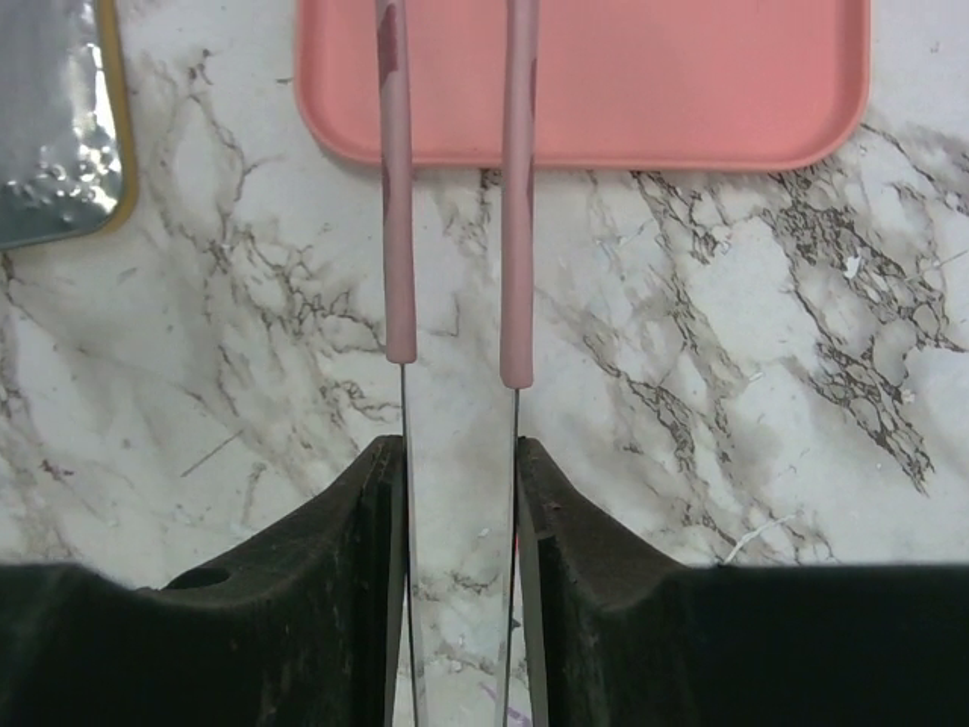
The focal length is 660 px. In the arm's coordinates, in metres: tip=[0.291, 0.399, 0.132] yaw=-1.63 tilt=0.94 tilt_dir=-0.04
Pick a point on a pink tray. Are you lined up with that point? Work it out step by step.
Pink tray: pixel (688, 84)
Going straight down, the gripper lands at: (484, 433)
Error right in the image ~ 0.084 m
Error up in the image ~ 0.137 m
Image right, in the arm's axes = (cos(yaw), sin(yaw)) = (cos(-1.63), sin(-1.63)) = (-0.059, -0.998)
Image up, in the arm's axes = (-sin(yaw), cos(yaw)) = (0.998, -0.059)
Move = error right * image right + error up * image up = 0.084 * (-0.059, -0.998) + 0.137 * (0.998, -0.059) = (0.132, -0.092) m
New position = tip + move = (0.291, 0.399) + (0.132, -0.092) = (0.423, 0.307) m
Length of the move = sqrt(0.132**2 + (-0.092)**2) = 0.161 m
Lined up (within 0.02 m)? 0.161 >= 0.02, so no
